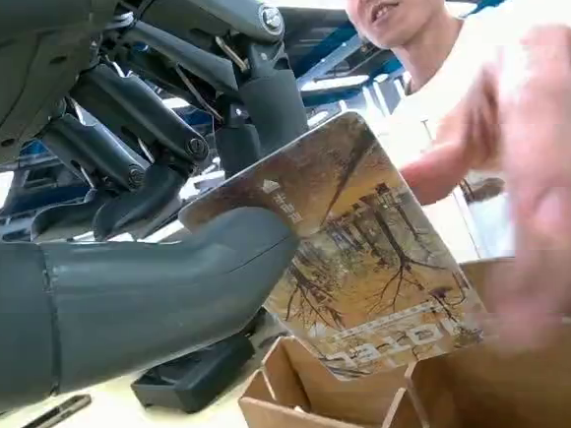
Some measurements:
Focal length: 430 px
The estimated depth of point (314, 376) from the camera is 10 in.
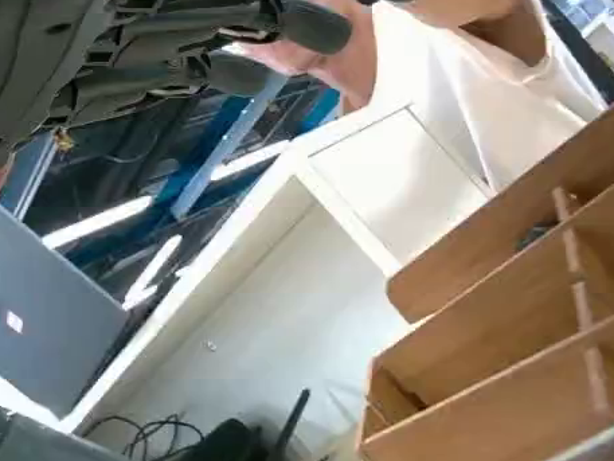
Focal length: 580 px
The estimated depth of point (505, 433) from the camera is 7 in.
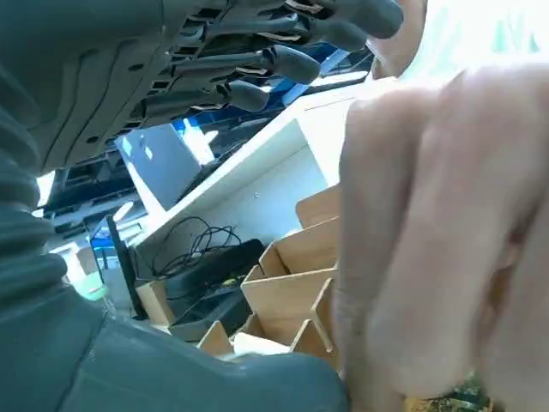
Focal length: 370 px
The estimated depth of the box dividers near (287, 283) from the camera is 9 in.
